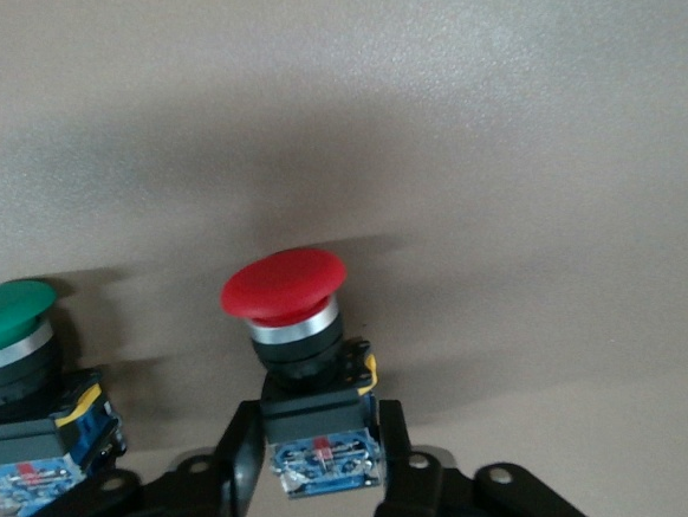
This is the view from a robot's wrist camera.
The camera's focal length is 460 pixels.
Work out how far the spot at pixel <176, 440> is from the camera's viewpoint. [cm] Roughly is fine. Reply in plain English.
Seen from the camera, the spot at pixel <176, 440> lies at a depth of 18 centimeters.
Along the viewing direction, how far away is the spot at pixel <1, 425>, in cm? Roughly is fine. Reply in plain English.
The spot at pixel <1, 425> is at a depth of 15 centimeters.
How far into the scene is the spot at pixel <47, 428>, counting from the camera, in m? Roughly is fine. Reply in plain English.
The z-distance from the camera to the spot at pixel <47, 428> is 0.15 meters.
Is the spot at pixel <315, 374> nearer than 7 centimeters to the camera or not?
no
